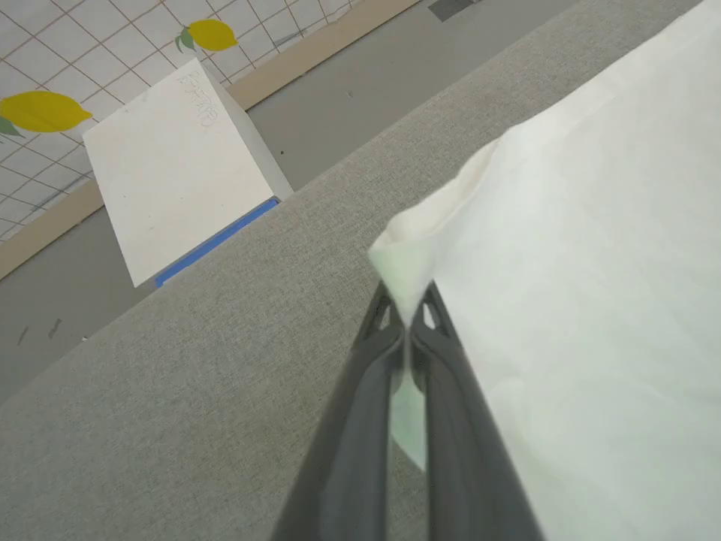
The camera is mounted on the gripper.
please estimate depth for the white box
54.4 cm
